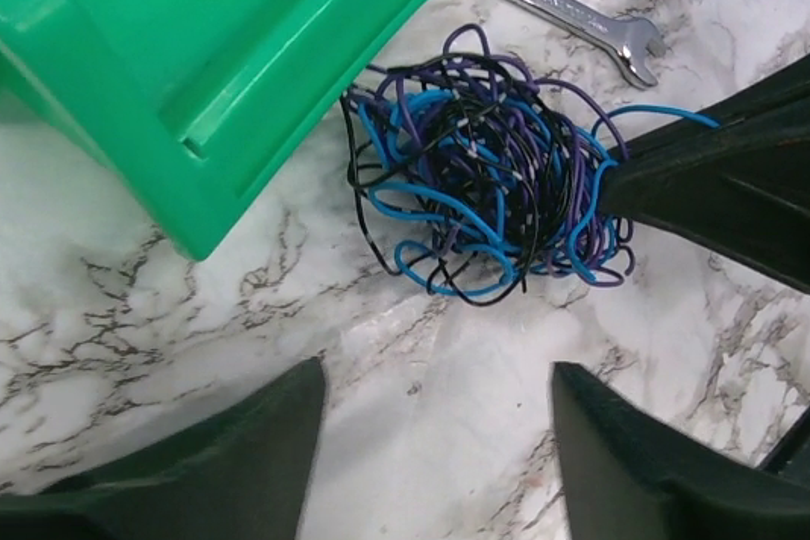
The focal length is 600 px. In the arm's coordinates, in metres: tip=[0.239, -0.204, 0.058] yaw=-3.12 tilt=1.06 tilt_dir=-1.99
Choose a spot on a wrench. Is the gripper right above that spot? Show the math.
Wrench: at (625, 38)
Where the gripper would land: (359, 368)
Offset right in the image: about 0.121 m
Offset up in the image: about 0.136 m
Image right, in the arm's axes = (cos(yaw), sin(yaw)) = (cos(-3.12), sin(-3.12)) = (-1.000, -0.022)
Image up, in the arm's axes = (-sin(yaw), cos(yaw)) = (0.022, -1.000)
Move = offset right * image right + offset up * image up = 0.121 * (-1.000, -0.022) + 0.136 * (0.022, -1.000) = (-0.118, -0.139) m
Goal = tip + move = (0.239, -0.204) + (-0.118, -0.139) = (0.121, -0.343) m
Length of the move = sqrt((-0.118)^2 + (-0.139)^2) = 0.182 m
Lined up (within 0.02 m)? 0.182 >= 0.02, so no
